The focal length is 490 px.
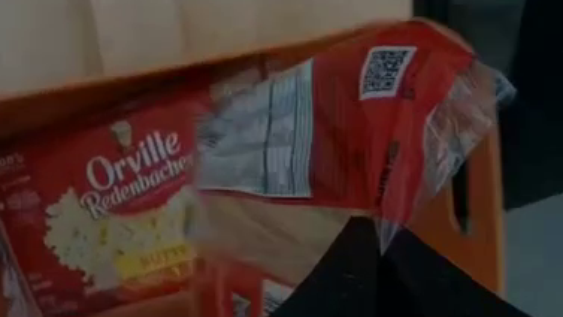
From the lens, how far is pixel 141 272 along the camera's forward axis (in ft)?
0.893

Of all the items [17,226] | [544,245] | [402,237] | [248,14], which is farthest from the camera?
[544,245]

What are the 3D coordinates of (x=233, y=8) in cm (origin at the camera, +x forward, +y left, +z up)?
(29.7, 2.8, 9.1)

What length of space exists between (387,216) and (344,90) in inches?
1.50

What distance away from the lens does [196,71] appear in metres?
0.242

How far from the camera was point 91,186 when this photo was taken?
258 mm

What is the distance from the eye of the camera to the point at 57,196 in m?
0.258

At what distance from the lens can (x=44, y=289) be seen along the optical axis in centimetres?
26.6

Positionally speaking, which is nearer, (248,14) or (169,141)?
(169,141)

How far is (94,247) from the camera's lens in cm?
26.6

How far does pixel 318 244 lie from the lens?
0.409 ft

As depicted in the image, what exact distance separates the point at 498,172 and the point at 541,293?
105.6 cm

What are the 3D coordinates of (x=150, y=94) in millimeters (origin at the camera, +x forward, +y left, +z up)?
(255, 66, 32)

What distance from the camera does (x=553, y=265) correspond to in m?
1.071

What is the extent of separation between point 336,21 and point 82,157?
0.170 meters

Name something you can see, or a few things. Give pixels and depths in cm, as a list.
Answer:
- narrow red popcorn bag (329, 123): 12.4 cm
- cream-yellow logo (106, 208): 26.1 cm

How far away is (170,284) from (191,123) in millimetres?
92

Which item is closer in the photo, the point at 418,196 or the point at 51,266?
the point at 418,196
